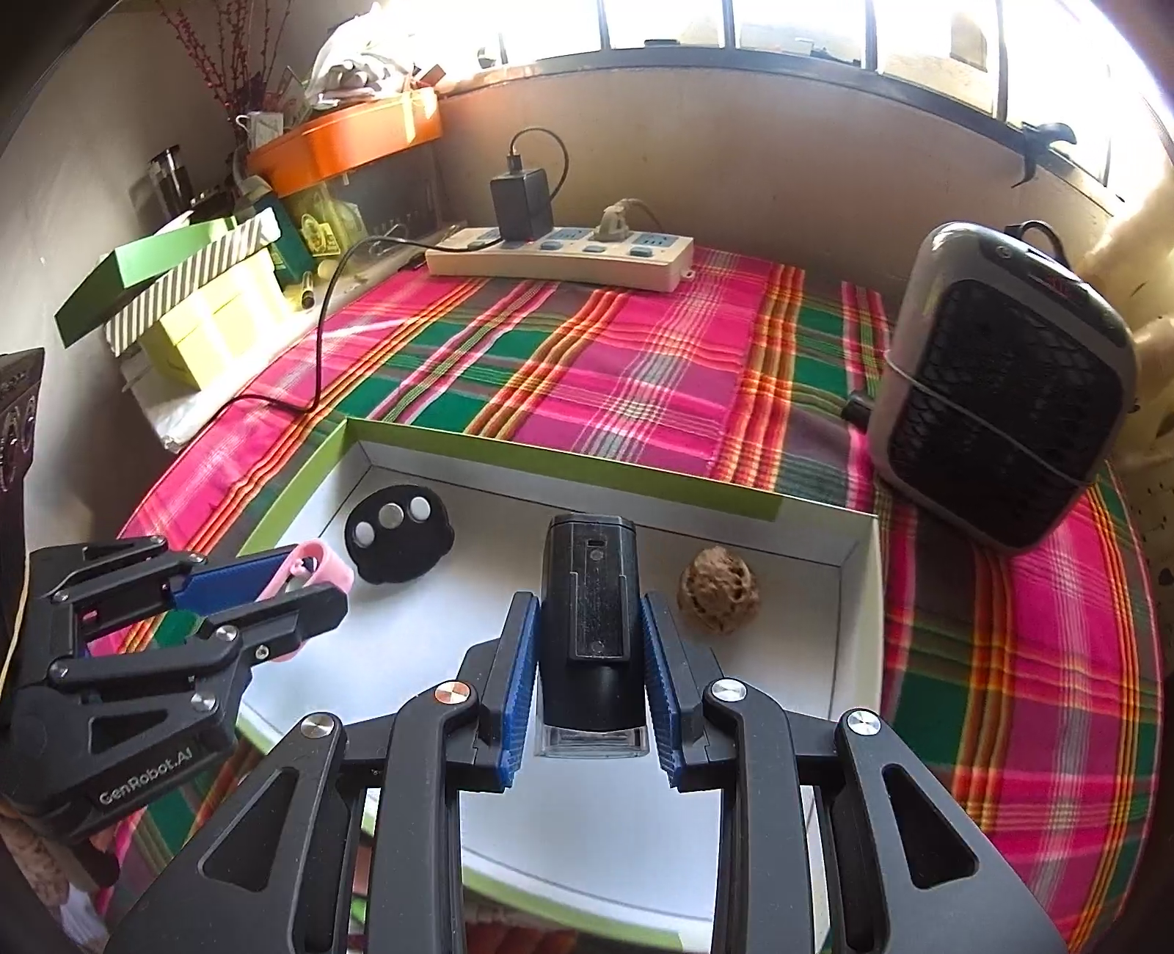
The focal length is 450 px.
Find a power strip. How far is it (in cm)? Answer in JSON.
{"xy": [650, 260], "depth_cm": 31.1}
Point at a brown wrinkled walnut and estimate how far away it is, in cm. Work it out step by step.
Location: (719, 588)
Opposite edges: (698, 622), (743, 560)
Size in pixels = √((743 - 698)² + (622 - 560)²) = 77 px
Actual size ≈ 2.5 cm
Distance from the camera = focal length · actual size / size in pixels = 450 · 2.5 / 77 = 14.6 cm
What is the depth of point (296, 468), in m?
0.24
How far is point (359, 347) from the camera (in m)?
0.32
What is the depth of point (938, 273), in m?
0.12
